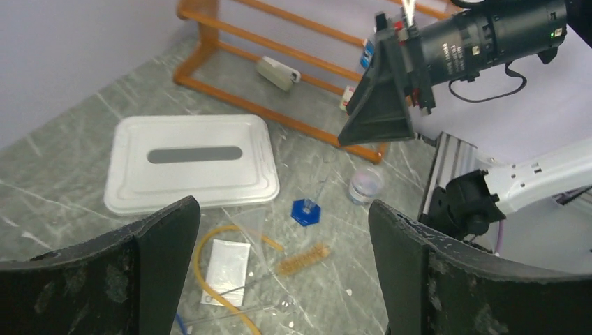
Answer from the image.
is the surface at <47, 95> further away than 39 centimeters from cam
Yes or no? -> yes
How far into the scene is the surface at <465, 280>, counting from the camera (centimetres)? Tell me briefly. -> Maybe 6.5 centimeters.
Depth estimate for the surface at <575, 146>, please. Use centimetres. Tell me briefly. -> That's 41.3 centimeters.
how about the surface at <328, 240>, is it farther than 100 centimeters from the camera
Yes or no? -> no
